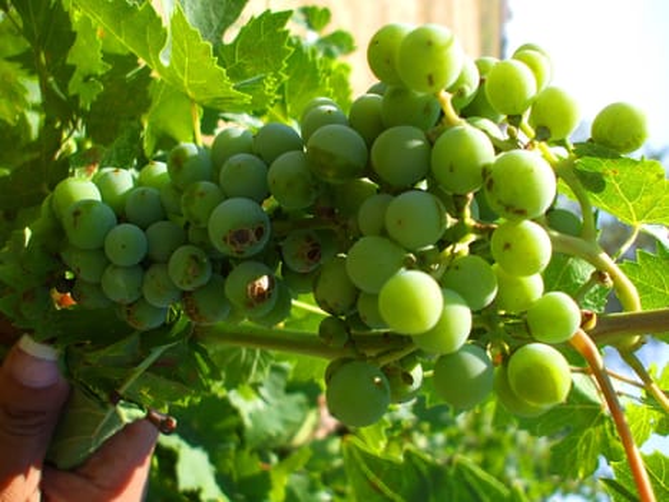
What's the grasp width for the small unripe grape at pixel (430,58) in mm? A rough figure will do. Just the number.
15
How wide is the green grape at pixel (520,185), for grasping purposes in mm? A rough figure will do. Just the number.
16
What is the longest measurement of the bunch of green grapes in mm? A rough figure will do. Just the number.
144
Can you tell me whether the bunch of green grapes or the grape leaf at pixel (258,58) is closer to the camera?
bunch of green grapes
